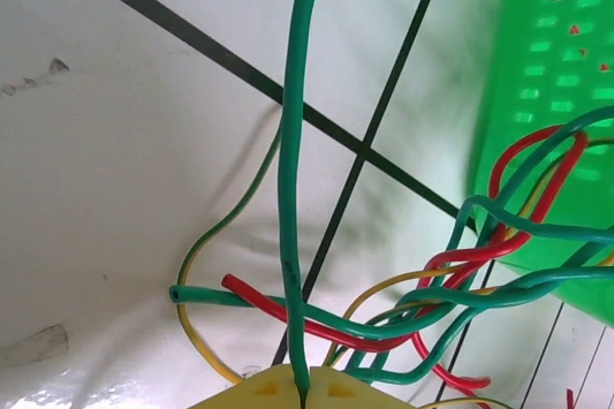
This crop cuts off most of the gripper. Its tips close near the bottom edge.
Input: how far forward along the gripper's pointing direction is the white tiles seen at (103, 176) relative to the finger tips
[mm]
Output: Estimated 16 millimetres.
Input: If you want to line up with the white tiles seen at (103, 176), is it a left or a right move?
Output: The answer is left.
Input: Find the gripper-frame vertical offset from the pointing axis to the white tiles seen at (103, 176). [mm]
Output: The gripper should go 41 millimetres up.
